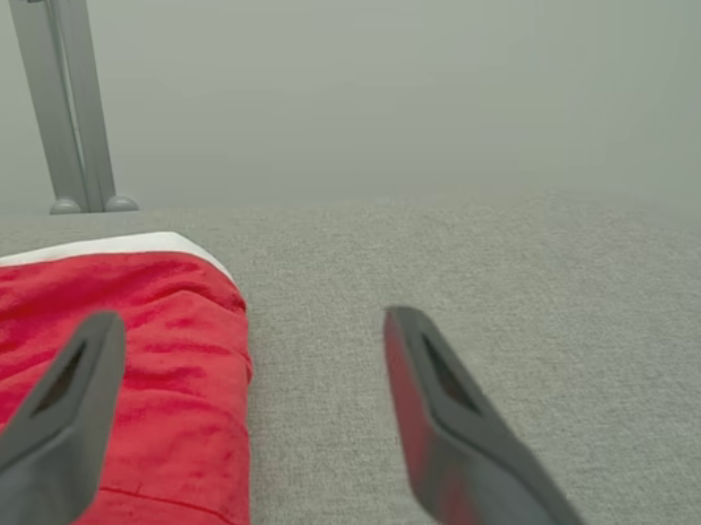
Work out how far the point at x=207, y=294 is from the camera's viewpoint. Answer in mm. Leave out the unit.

311

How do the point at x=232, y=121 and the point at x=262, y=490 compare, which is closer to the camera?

point at x=262, y=490

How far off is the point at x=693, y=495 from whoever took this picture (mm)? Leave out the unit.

289

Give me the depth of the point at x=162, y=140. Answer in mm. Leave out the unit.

731

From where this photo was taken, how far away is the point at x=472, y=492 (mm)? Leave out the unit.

79

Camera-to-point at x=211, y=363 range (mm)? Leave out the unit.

266

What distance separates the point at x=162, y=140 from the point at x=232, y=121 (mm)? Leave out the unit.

84

